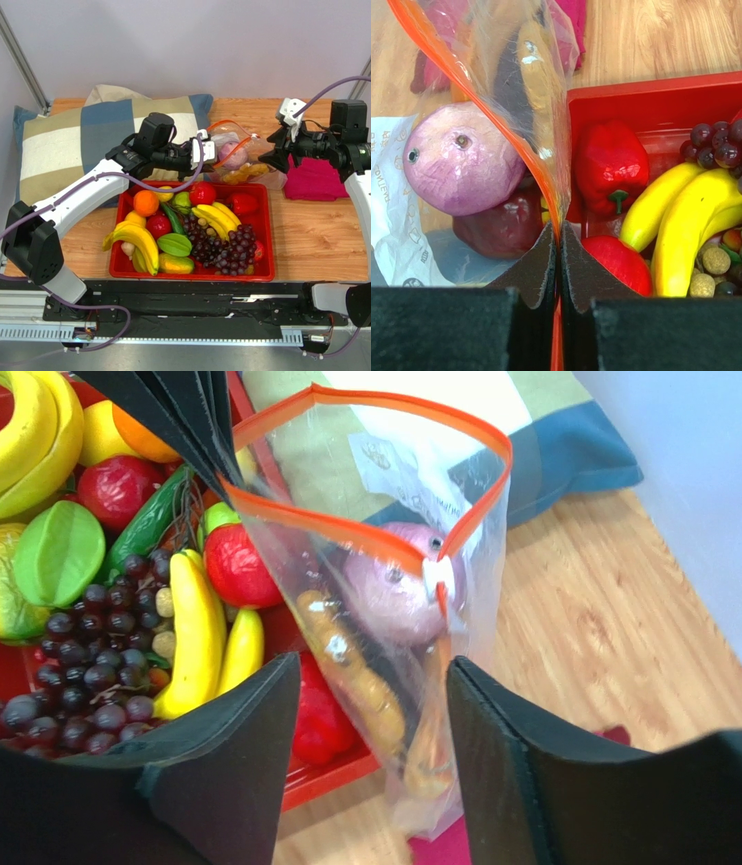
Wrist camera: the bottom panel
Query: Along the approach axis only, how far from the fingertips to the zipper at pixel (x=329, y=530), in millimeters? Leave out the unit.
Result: 65
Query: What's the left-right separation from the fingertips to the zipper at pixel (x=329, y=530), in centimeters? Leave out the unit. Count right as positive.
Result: -1.7
